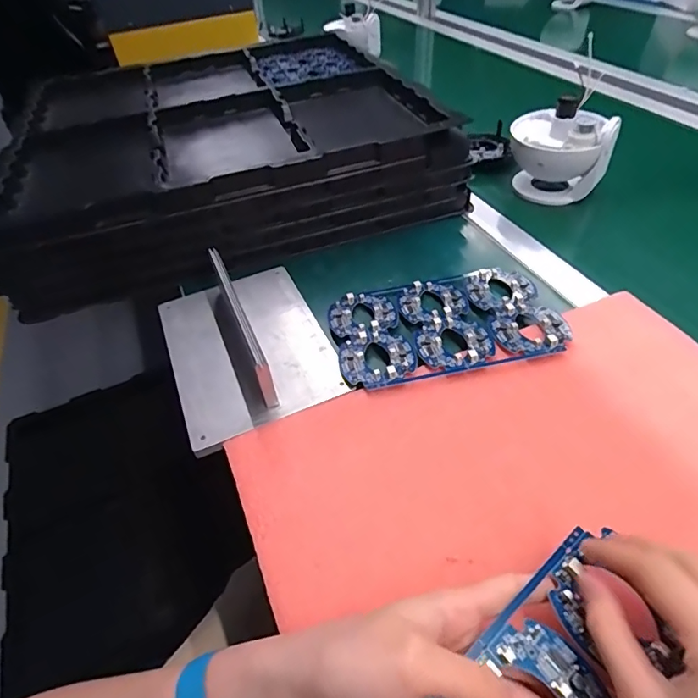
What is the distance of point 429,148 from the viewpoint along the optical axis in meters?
0.532

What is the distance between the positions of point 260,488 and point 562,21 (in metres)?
1.576

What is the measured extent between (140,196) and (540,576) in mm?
469

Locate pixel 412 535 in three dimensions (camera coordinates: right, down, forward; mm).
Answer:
(42, 122, 315)

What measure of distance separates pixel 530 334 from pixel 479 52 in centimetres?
125.7

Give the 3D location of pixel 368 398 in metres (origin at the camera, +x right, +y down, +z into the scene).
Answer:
(0.016, 0.041, 0.393)

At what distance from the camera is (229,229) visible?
52.2 centimetres

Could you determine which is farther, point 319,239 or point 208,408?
point 319,239

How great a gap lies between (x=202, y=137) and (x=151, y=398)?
48.6 cm

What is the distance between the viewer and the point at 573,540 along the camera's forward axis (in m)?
0.267

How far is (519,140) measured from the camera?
58.3cm

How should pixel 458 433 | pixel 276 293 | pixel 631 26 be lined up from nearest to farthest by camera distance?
pixel 458 433 → pixel 276 293 → pixel 631 26

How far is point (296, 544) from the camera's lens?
31.8 centimetres

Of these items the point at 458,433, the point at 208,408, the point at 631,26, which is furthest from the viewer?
the point at 631,26

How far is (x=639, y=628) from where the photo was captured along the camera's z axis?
0.250m

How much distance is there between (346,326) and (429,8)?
1.229 metres

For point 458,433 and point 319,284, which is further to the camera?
point 319,284

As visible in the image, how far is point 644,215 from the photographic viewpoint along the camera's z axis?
2.274ft

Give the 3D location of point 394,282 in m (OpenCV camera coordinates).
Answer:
(0.049, -0.071, 0.514)

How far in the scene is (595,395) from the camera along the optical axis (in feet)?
1.260

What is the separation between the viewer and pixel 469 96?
4.668 ft

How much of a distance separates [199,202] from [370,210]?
0.192 meters

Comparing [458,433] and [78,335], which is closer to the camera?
[458,433]
